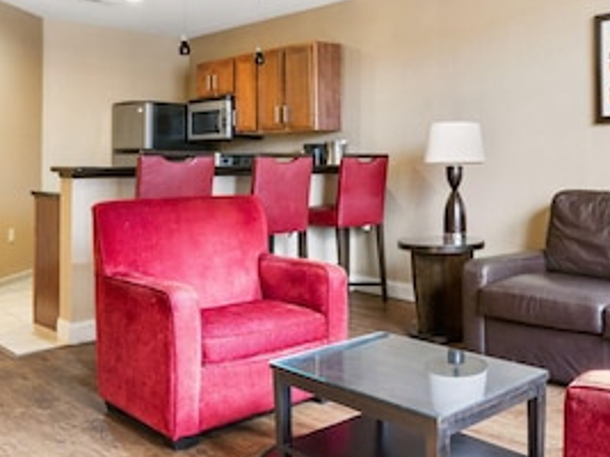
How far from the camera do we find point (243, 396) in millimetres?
2800

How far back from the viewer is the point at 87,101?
23.2ft

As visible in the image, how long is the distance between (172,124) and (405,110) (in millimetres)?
2751

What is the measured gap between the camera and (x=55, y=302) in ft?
14.8

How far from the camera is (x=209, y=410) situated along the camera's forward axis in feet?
8.95

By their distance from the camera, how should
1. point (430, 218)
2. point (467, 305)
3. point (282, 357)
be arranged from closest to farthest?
point (282, 357), point (467, 305), point (430, 218)

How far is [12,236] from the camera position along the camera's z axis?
6574 mm

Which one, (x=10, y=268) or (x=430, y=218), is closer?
(x=430, y=218)

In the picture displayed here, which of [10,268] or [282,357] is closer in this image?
[282,357]

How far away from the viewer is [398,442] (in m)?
2.21

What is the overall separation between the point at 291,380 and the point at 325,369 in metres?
0.11

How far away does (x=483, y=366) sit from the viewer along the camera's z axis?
2.16 metres

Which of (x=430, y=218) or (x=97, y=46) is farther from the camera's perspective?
(x=97, y=46)

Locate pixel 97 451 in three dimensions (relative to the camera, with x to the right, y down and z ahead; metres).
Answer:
(-0.72, 0.80, 2.80)

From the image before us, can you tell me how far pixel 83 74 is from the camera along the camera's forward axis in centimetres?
702

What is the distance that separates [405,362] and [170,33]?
5808 millimetres

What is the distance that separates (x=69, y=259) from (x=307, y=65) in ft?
7.64

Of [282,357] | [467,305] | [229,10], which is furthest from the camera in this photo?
[229,10]

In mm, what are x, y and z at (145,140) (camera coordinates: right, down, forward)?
(-1417, -841, 6739)

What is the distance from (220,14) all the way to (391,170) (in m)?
2.30

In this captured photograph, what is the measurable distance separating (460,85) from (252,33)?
8.89 ft

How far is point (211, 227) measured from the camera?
3202 millimetres

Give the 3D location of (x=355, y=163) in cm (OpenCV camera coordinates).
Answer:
(36, -46, 475)
